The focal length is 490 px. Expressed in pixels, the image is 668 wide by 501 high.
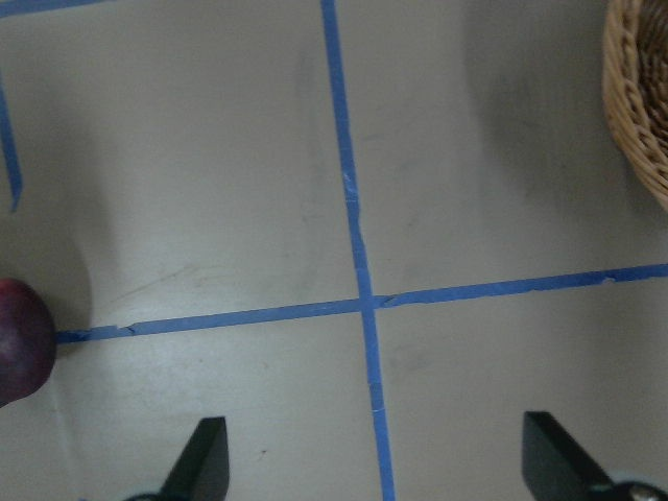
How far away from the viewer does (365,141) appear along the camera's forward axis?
0.341 meters

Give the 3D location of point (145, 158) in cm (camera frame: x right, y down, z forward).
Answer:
(-13.6, -6.6, 34.7)

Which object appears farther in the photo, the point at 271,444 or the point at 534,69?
the point at 271,444

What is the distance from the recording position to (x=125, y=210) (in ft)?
1.158

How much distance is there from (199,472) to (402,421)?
28.0 cm

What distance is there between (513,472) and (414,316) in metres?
0.148

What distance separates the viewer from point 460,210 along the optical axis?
0.347 meters

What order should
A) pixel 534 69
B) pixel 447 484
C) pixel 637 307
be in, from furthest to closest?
pixel 447 484, pixel 637 307, pixel 534 69

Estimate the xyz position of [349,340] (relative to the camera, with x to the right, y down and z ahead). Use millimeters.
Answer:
(10, 68, 364)

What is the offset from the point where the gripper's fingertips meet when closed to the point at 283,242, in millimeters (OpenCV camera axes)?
(-50, -63, 193)

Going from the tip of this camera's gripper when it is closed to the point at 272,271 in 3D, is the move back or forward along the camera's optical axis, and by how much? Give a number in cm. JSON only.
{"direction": "forward", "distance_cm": 19.7}

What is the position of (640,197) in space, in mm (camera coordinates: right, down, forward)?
(215, -37, 342)

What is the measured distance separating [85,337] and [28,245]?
8.0 centimetres

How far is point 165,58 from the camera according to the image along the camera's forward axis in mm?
336

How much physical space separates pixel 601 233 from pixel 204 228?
0.286m

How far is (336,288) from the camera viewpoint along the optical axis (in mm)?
358

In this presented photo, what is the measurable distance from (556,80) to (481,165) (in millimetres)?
75

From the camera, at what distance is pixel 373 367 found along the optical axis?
367mm

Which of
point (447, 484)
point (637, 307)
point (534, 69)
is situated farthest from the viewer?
point (447, 484)

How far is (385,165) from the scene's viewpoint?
34.3 cm

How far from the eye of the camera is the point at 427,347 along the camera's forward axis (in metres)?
0.363

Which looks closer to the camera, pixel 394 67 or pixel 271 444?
pixel 394 67

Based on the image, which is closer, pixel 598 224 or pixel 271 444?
pixel 598 224

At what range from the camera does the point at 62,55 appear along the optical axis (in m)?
0.337

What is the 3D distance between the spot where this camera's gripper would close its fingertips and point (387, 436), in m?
0.233

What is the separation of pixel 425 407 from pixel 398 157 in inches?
7.46

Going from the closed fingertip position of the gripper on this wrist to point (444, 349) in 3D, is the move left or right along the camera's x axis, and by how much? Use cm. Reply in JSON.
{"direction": "right", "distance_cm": 6.9}
